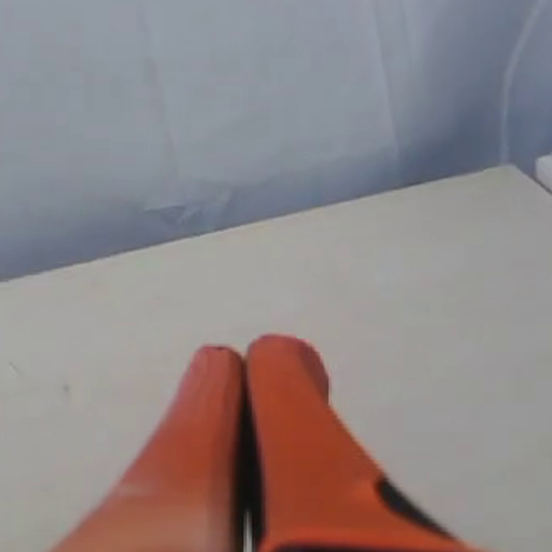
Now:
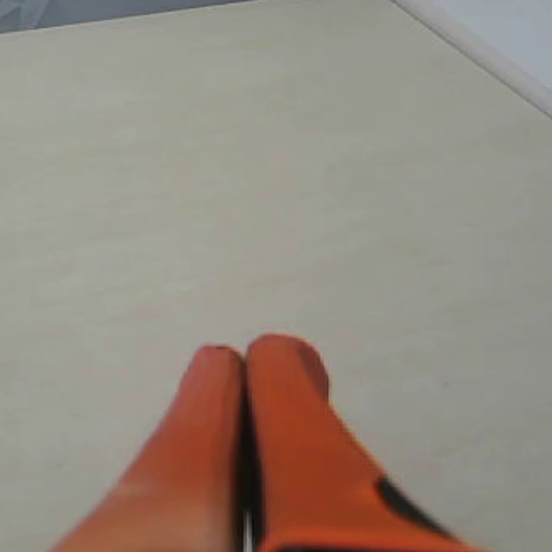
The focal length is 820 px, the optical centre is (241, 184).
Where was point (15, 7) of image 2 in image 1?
[199, 209]
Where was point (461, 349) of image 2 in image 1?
out of view
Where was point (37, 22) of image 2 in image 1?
[216, 219]
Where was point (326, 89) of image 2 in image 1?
[479, 284]
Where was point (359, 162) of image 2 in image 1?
[516, 364]
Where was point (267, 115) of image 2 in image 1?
[427, 315]
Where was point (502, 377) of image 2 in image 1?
out of view
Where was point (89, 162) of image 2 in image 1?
hidden
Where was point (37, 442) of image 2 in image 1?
out of view
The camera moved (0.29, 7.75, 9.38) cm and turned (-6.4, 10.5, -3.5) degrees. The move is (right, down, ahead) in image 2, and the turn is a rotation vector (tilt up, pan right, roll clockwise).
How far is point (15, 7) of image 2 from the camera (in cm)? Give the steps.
In image 1: (199, 209)
Lens distortion: small
Corrected for the turn = (199, 209) rotated by (6.4, -10.5, 3.5) degrees = (46, 109)
Disparity in y = 109 - 7 = 102 px
Pixels from centre = 109 - 184 = -75 px
Depth = (focal length * move down - pixels from centre * move ahead) / disparity = (820 * 7.75 - (-75) * 9.38) / 102 = (6355 - (-703.5)) / 102 = 7058.5 / 102 = 69.2 cm
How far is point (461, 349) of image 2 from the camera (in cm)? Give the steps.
In image 1: out of view, so can't triangulate
Depth: about 36.4 cm
